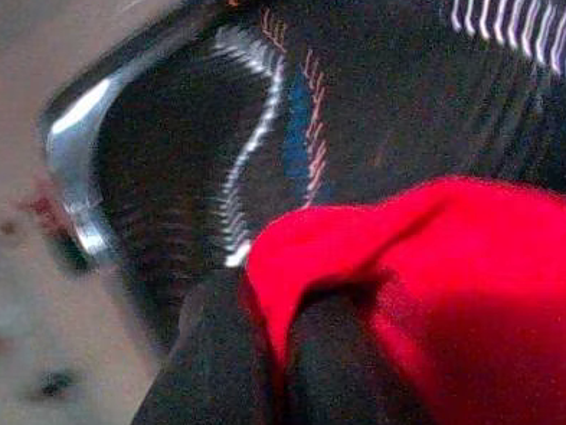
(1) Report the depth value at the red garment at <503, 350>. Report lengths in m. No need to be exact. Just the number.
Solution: 0.09
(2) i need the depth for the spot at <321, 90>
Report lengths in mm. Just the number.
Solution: 545
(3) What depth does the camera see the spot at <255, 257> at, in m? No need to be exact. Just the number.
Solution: 0.09
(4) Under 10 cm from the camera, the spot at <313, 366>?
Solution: Yes.
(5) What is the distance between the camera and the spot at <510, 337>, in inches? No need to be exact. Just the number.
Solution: 3
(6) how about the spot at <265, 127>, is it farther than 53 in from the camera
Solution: No.
